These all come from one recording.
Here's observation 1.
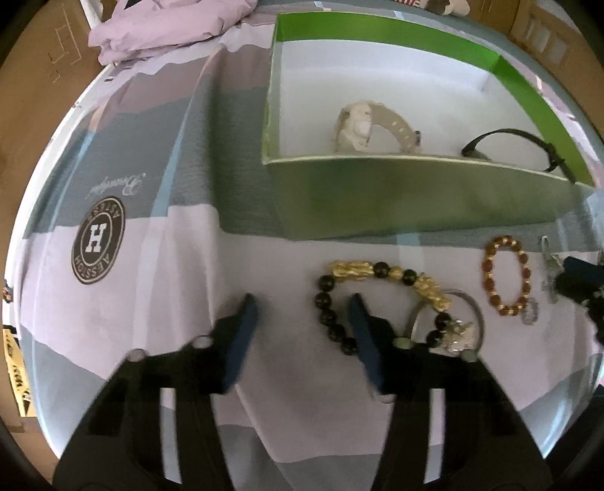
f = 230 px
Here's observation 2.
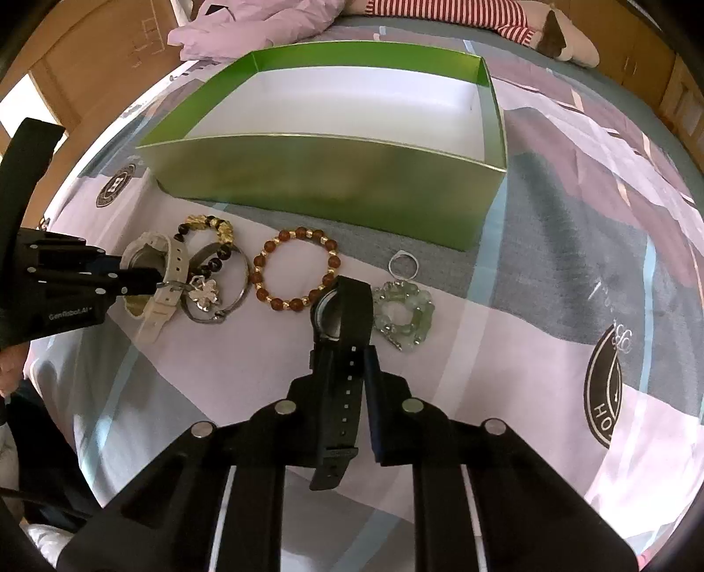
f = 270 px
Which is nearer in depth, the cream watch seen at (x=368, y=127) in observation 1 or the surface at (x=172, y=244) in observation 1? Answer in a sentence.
Of the cream watch seen at (x=368, y=127) in observation 1 and the surface at (x=172, y=244) in observation 1, the shallower in depth is the cream watch seen at (x=368, y=127) in observation 1.
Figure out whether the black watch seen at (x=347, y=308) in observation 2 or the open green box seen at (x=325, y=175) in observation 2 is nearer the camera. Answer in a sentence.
In the depth comparison of the open green box seen at (x=325, y=175) in observation 2 and the black watch seen at (x=347, y=308) in observation 2, the closer one is the black watch.
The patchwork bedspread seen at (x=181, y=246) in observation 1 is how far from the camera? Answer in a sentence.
From where the picture was taken, the patchwork bedspread seen at (x=181, y=246) in observation 1 is about 13.8 centimeters away.
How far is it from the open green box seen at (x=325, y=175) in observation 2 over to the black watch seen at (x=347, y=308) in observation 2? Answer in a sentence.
Going straight from the open green box seen at (x=325, y=175) in observation 2 to the black watch seen at (x=347, y=308) in observation 2 covers 7.7 centimeters.
